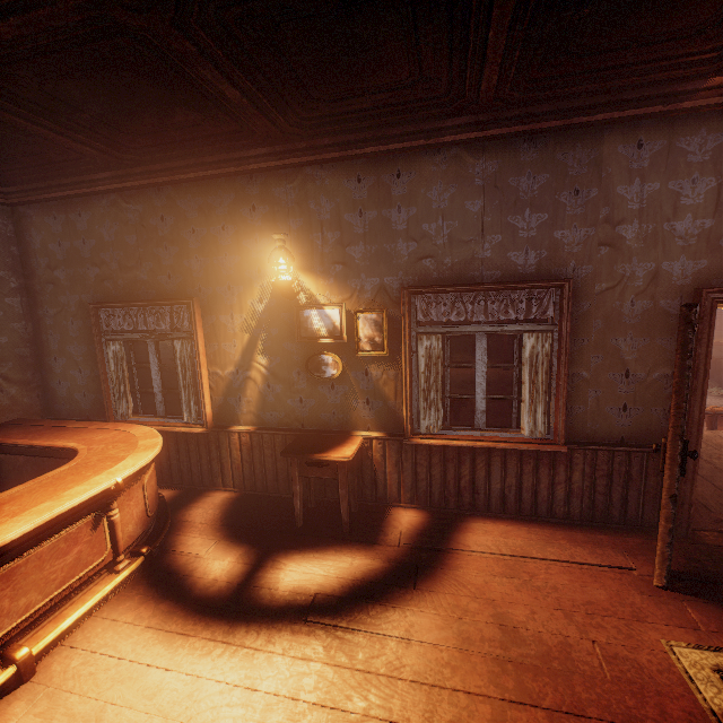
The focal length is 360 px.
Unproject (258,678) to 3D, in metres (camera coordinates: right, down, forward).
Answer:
(-0.65, 2.00, 2.29)

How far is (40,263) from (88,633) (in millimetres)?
4526

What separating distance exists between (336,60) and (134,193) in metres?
3.12

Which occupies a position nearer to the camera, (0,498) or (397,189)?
(0,498)

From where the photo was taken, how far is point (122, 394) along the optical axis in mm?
4766

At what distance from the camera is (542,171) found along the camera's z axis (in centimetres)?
329

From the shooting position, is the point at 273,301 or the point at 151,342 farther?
the point at 151,342

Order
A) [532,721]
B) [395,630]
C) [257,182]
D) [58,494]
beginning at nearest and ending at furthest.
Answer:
[532,721] < [395,630] < [58,494] < [257,182]

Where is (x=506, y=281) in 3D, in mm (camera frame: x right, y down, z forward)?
(1383, -759, 3443)

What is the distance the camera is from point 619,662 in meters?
2.29

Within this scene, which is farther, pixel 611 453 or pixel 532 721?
pixel 611 453

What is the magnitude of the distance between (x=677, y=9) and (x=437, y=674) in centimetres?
428

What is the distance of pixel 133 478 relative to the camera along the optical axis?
3297 millimetres

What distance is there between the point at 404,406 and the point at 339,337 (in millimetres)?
1031

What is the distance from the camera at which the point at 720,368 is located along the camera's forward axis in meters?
12.3

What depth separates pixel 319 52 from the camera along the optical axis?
238 cm

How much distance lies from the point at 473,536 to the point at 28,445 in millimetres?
4738

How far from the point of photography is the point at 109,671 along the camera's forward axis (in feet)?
7.77

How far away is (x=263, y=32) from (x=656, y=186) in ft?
10.9

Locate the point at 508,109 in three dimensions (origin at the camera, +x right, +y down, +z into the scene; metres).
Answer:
(1.30, -2.23, 3.19)

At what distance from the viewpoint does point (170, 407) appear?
31.2 feet

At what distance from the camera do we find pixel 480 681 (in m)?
2.21

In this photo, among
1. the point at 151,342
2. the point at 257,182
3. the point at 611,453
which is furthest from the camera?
the point at 151,342
